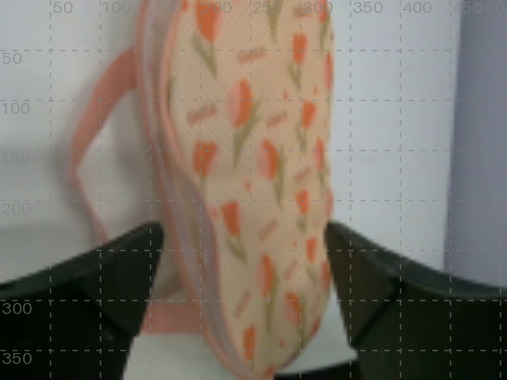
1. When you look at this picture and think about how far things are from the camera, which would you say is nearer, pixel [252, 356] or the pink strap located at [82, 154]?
the pink strap located at [82, 154]
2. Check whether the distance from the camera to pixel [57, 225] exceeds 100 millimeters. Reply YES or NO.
YES
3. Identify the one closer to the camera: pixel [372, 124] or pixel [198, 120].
pixel [198, 120]
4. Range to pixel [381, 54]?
400 millimeters
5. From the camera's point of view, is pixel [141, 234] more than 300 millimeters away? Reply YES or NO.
NO
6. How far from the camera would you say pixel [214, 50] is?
158 millimeters
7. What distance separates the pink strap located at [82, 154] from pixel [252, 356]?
177 millimeters
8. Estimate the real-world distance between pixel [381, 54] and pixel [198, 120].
340 millimeters
